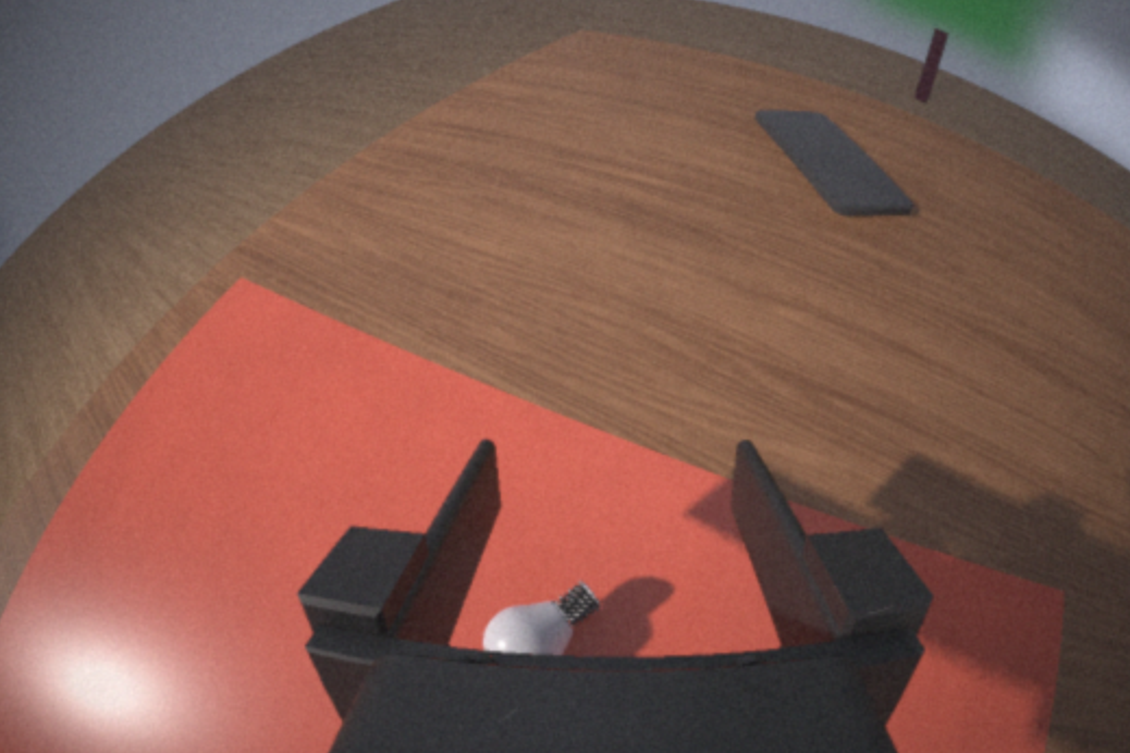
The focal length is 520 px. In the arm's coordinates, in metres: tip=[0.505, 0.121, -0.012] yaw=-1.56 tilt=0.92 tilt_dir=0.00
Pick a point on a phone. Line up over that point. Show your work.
Phone: pixel (834, 164)
Spot straight below the gripper: (613, 535)
Error right in the image: about 0.153 m
Error up in the image: about 0.249 m
Image right, in the arm's axes = (cos(yaw), sin(yaw)) = (cos(-1.56), sin(-1.56)) = (0.011, -1.000)
Image up, in the arm's axes = (-sin(yaw), cos(yaw)) = (1.000, 0.011)
Move = error right * image right + error up * image up = 0.153 * (0.011, -1.000) + 0.249 * (1.000, 0.011) = (0.251, -0.150) m
New position = tip + move = (0.505, 0.121) + (0.251, -0.150) = (0.756, -0.029) m
Distance to move = sqrt(0.251^2 + (-0.150)^2) = 0.292 m
Lined up already (within 0.02 m)? 0.292 >= 0.02, so no
